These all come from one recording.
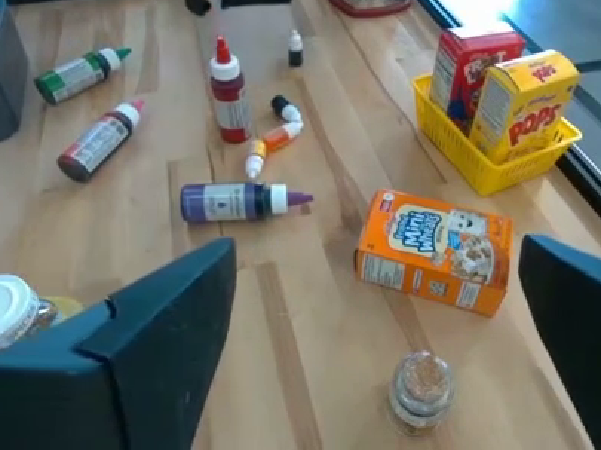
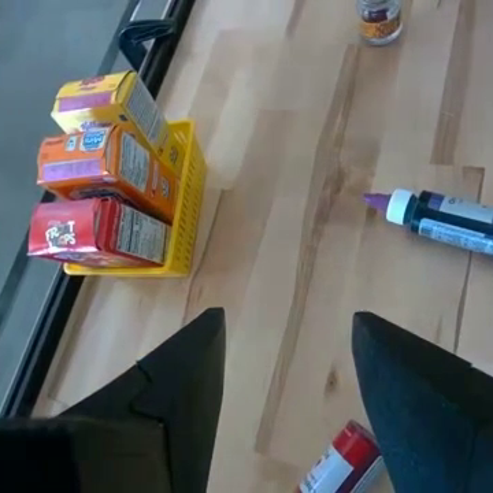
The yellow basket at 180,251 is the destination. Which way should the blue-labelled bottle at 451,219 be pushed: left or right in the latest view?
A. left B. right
A. left
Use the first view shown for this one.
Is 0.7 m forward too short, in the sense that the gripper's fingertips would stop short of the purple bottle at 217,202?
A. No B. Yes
A. No
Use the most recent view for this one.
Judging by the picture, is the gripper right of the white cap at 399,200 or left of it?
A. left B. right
A. left
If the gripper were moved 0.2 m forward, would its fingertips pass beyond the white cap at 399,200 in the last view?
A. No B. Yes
A. No
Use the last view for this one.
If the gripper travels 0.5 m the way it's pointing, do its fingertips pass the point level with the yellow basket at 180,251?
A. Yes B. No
A. Yes
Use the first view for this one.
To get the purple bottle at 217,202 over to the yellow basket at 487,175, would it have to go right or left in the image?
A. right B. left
A. right
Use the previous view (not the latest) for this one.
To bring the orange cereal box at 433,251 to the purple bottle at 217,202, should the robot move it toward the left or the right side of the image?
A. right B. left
B. left
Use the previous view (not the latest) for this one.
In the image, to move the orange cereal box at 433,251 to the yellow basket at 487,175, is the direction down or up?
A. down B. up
B. up
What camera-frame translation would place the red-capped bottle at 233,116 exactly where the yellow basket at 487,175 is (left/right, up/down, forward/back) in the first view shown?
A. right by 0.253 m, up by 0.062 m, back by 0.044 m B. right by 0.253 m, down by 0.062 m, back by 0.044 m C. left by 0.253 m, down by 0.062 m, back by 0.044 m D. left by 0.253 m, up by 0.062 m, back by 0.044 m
B. right by 0.253 m, down by 0.062 m, back by 0.044 m
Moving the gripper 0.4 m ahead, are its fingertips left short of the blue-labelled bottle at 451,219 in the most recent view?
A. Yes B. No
B. No
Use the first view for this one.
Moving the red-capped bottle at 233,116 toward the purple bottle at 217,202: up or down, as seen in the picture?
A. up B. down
B. down
